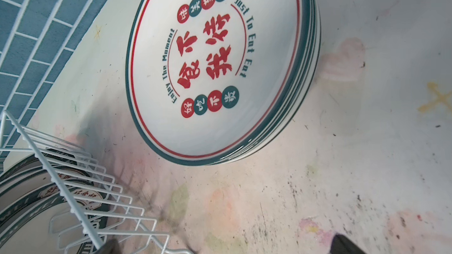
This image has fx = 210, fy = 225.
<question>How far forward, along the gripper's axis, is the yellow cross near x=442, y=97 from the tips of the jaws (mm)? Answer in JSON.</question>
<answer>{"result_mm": 70}</answer>
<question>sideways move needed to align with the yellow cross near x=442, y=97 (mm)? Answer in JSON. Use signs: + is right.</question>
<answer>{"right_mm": 146}</answer>
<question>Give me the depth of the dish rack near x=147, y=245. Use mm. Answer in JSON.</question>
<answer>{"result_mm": 284}</answer>
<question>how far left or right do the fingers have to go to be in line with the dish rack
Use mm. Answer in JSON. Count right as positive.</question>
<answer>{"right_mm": -99}</answer>
